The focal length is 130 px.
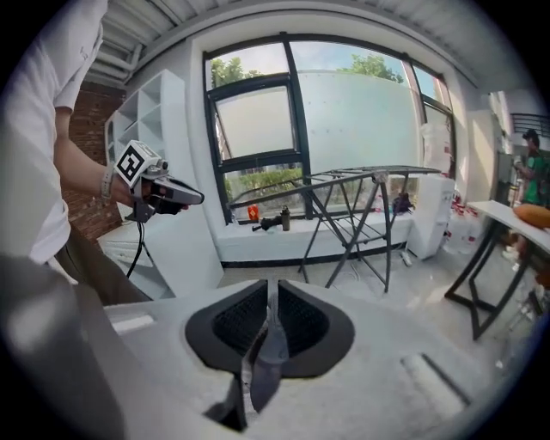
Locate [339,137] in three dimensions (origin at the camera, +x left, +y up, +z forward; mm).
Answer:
(-689, 821, 1114)

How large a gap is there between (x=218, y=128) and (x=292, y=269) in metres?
1.684

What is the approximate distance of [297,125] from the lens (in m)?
1.041

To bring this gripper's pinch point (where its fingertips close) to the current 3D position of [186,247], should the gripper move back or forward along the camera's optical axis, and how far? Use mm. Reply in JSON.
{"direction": "forward", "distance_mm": 708}

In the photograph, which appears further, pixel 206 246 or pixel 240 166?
pixel 240 166

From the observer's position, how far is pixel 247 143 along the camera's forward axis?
49.87 inches

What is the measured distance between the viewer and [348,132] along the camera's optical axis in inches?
42.75

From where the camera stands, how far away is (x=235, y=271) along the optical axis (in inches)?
50.83

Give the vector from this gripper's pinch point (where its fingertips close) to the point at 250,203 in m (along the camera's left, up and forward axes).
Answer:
(0.074, 0.106, 0.370)

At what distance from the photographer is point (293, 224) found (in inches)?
50.17

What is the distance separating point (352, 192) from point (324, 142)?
2.039 feet

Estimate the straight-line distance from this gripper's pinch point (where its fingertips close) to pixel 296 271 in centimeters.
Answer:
118.7

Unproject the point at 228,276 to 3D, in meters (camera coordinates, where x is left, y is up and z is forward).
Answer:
(0.453, -0.605, 1.236)

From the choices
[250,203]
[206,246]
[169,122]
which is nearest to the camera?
[250,203]

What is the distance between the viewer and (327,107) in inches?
40.08

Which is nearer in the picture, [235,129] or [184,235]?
[184,235]

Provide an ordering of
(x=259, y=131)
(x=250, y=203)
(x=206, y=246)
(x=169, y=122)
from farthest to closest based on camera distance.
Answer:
1. (x=259, y=131)
2. (x=206, y=246)
3. (x=169, y=122)
4. (x=250, y=203)

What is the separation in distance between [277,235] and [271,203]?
0.458 m

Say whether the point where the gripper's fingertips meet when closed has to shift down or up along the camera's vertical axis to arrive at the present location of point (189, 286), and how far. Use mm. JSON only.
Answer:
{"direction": "down", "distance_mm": 443}

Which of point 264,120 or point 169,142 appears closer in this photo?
point 169,142

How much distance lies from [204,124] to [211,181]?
602 millimetres

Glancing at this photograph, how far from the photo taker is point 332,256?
3.886ft

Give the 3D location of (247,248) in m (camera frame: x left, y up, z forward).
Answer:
(0.235, -0.303, 1.230)

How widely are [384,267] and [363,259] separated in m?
0.246

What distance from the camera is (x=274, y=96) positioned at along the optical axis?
1.054 metres

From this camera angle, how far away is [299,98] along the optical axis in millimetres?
937

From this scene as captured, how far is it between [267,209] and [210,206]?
625 millimetres
